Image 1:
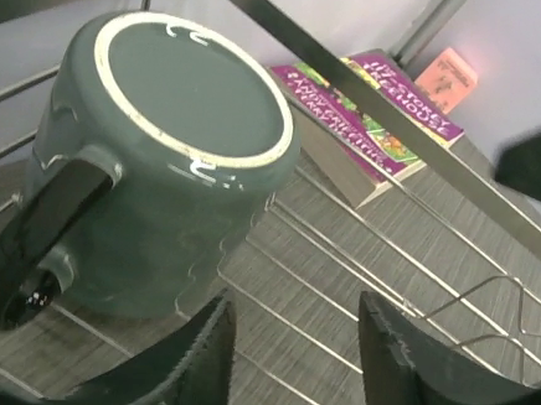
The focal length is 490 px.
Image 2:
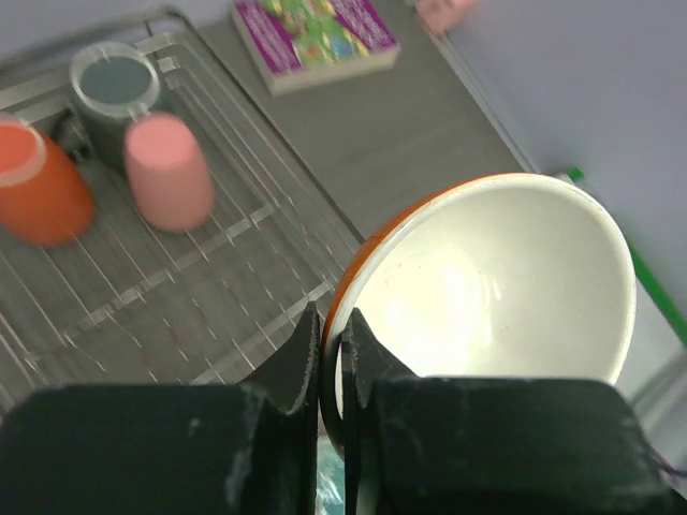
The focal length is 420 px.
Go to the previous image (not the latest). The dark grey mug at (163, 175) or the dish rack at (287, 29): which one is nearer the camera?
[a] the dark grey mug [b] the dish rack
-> a
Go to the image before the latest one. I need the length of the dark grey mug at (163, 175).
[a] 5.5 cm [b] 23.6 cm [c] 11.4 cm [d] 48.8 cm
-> c
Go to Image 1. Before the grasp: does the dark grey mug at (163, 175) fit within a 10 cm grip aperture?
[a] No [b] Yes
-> b
